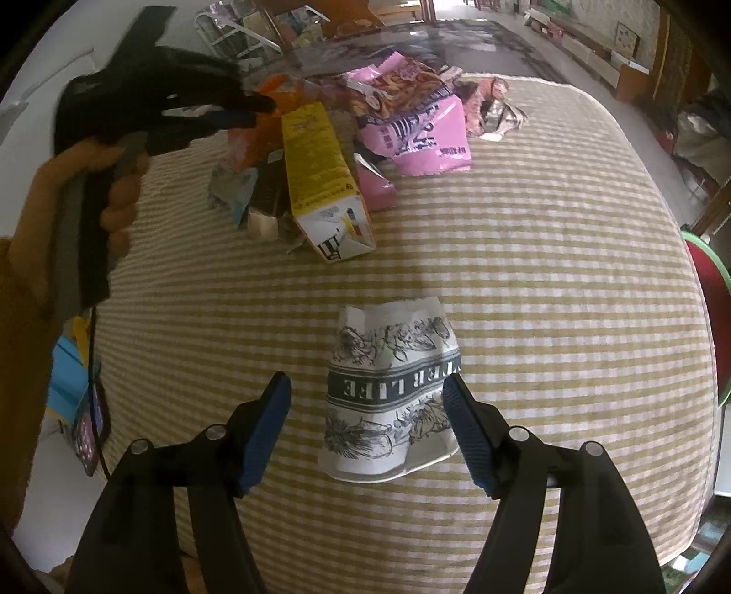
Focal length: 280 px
What's the distance from my viewpoint to the pink snack wrapper near (416, 124) in m? Reply in plain English.
Answer: The z-distance from the camera to the pink snack wrapper near (416, 124) is 0.150 metres.
What is the distance between the camera and the striped cloth near (526, 238) in m? Reply in plain English.
Answer: The camera sees the striped cloth near (526, 238) at a depth of 0.158 metres.
The pink snack wrapper near (416, 124) to the yellow carton near (325, 178), how far in m? Reply in plain English.
Answer: The vector from the pink snack wrapper near (416, 124) to the yellow carton near (325, 178) has a length of 0.073 metres.
Next: the yellow carton near (325, 178) or the spot at (504, 143), which is closer to the camera? Reply in plain English.
Answer: From the camera's viewpoint, the closer of the yellow carton near (325, 178) and the spot at (504, 143) is the yellow carton near (325, 178).
the spot at (166, 247) vs the spot at (443, 236), which is further away
Reply in plain English.
Answer: Given the spot at (166, 247) and the spot at (443, 236), the farther one from the lens is the spot at (166, 247).
How far is the striped cloth near (526, 238) away from the spot at (362, 382) in m? Reply in plain English.
Answer: The striped cloth near (526, 238) and the spot at (362, 382) sit about 0.138 metres from each other.
dist the spot at (192, 225) to the spot at (291, 476) in m? Reply in plain English.
Answer: As the crow flies, the spot at (192, 225) to the spot at (291, 476) is 0.270 metres.
